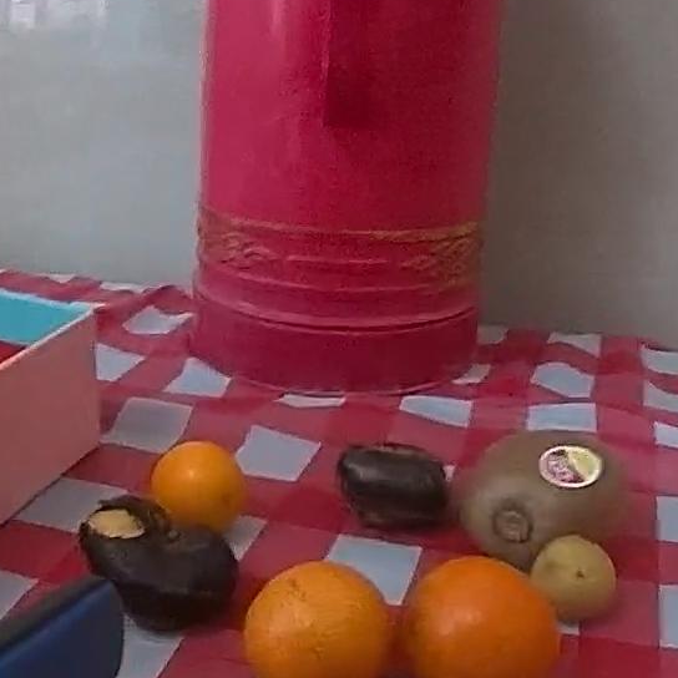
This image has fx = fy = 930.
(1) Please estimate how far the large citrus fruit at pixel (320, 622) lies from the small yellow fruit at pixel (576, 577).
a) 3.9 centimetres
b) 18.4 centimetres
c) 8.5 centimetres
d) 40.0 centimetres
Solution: c
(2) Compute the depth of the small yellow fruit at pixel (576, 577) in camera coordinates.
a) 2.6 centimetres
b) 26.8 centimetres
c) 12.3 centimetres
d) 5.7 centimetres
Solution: b
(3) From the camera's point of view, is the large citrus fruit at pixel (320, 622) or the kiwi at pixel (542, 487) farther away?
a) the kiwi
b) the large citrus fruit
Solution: a
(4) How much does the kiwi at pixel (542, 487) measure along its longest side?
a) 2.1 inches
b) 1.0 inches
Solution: a
